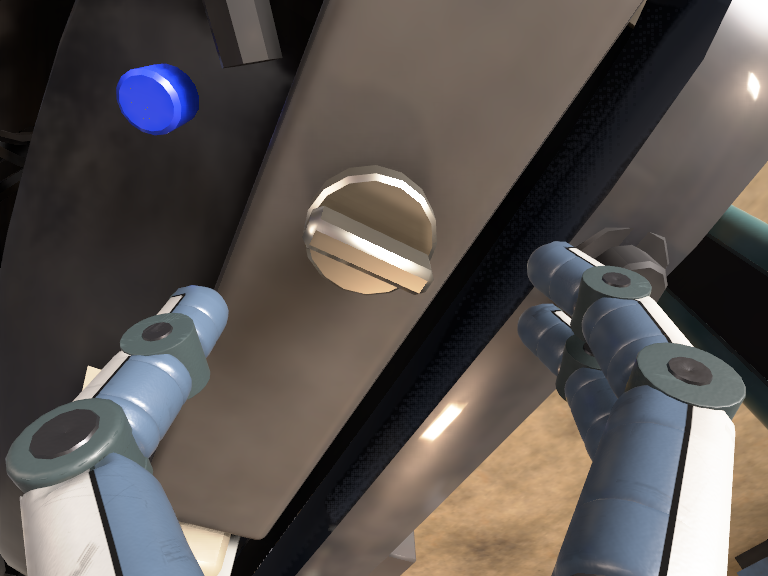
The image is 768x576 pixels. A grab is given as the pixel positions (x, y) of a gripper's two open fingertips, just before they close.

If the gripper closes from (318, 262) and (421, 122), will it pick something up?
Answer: Yes

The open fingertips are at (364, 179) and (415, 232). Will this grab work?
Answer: No

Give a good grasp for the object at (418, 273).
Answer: [[275, 173], [460, 259]]

